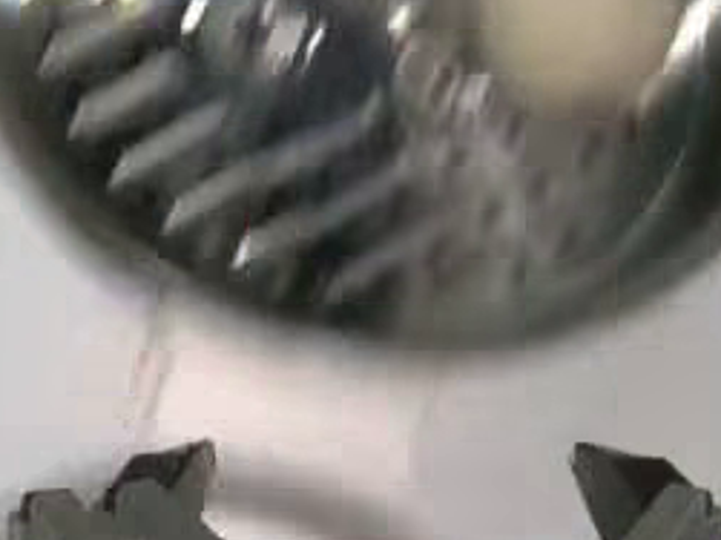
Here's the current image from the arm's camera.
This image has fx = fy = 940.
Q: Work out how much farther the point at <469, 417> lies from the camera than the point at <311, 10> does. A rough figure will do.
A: The gap is 15 cm.
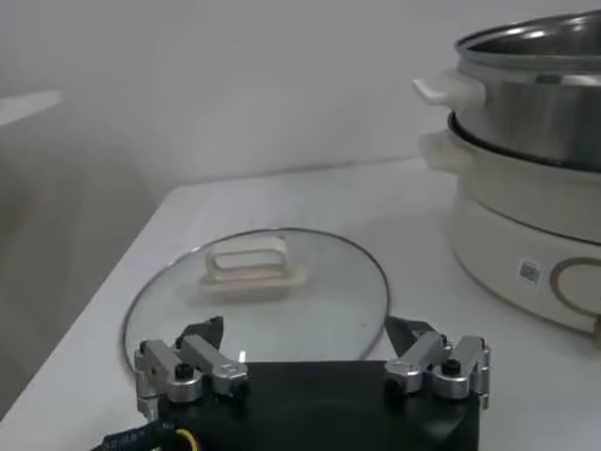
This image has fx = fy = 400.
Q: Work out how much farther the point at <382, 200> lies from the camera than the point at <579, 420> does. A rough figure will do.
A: The gap is 32 cm.
